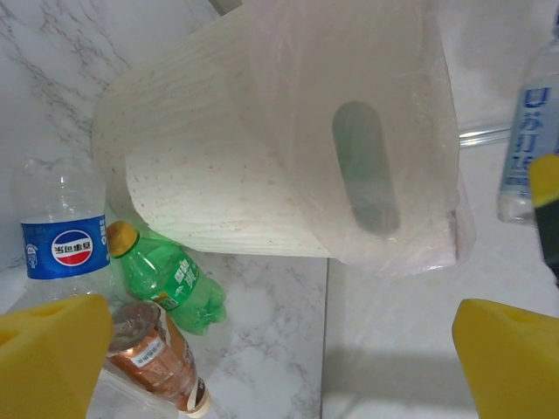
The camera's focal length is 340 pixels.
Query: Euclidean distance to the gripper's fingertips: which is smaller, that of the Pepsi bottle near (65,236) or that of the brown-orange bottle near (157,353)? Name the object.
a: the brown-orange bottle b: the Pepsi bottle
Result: b
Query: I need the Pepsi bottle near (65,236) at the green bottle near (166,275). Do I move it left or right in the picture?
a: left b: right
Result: b
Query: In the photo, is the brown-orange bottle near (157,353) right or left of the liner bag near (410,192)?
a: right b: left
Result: b
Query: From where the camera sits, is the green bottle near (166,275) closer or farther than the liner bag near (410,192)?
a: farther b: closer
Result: a
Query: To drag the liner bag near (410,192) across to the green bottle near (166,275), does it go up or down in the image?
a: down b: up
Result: a
